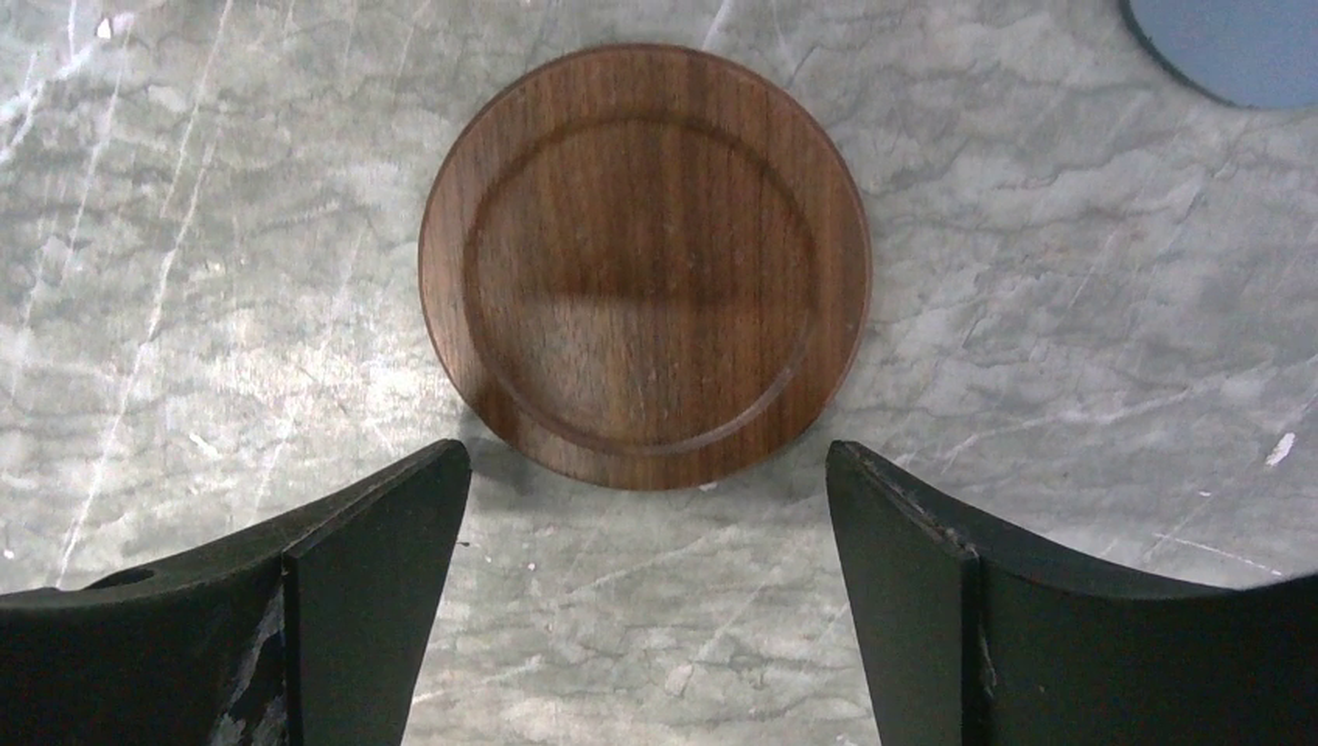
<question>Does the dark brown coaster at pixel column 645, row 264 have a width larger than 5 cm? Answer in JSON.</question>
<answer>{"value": true}</answer>
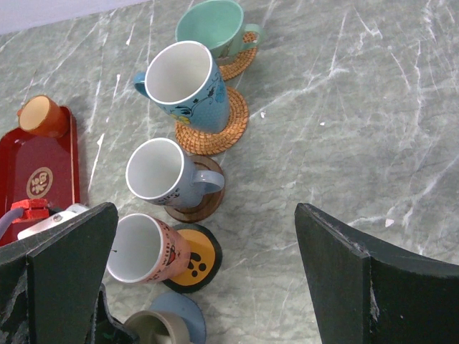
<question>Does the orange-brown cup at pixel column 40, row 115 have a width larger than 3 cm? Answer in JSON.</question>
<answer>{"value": true}</answer>
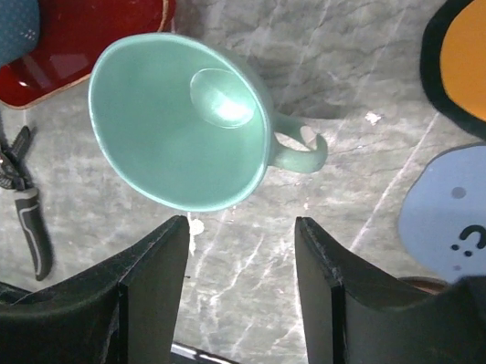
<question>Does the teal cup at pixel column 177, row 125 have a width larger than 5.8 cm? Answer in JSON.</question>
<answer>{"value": true}</answer>
